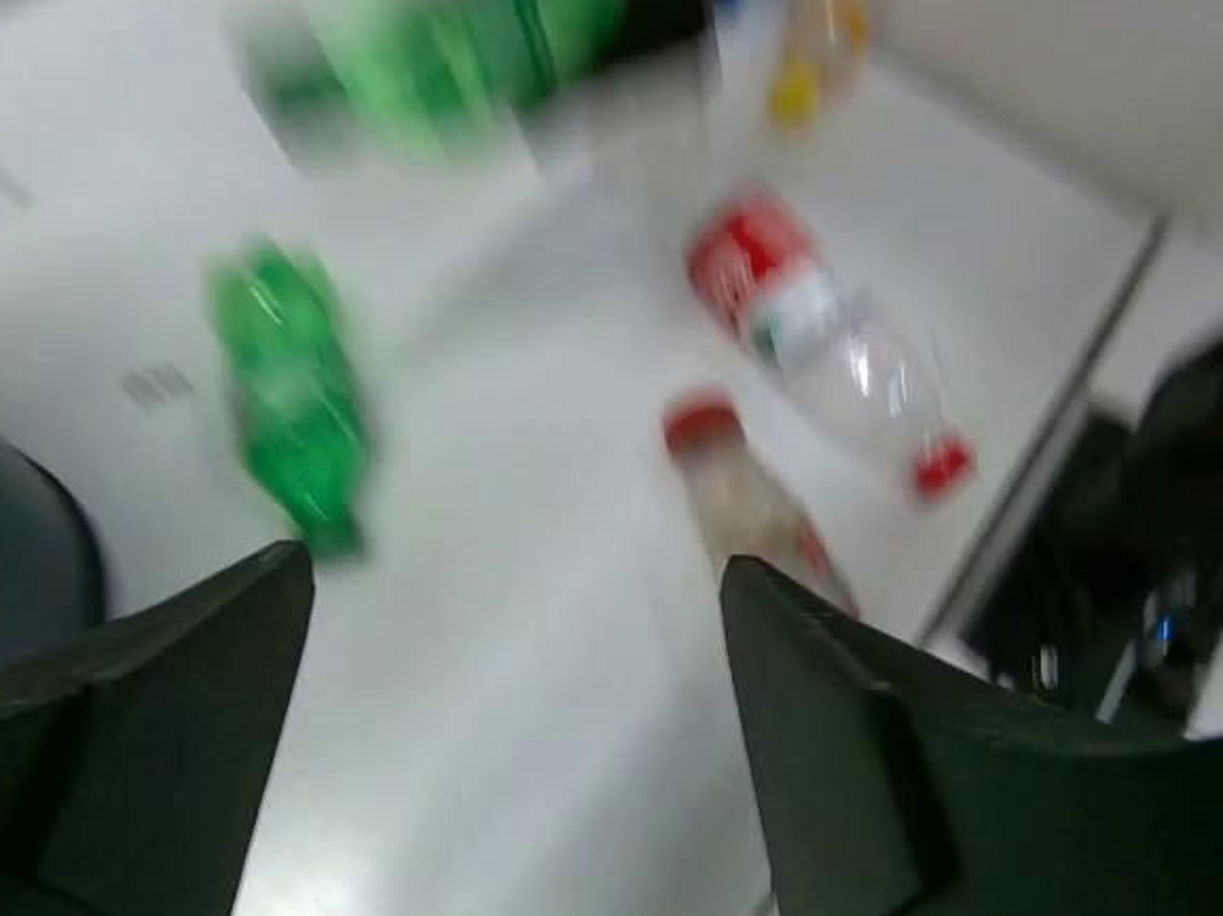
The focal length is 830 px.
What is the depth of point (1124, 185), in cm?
59.1
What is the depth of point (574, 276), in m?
0.496
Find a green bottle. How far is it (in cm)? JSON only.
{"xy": [276, 301], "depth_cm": 39.8}
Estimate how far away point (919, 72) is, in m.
0.632
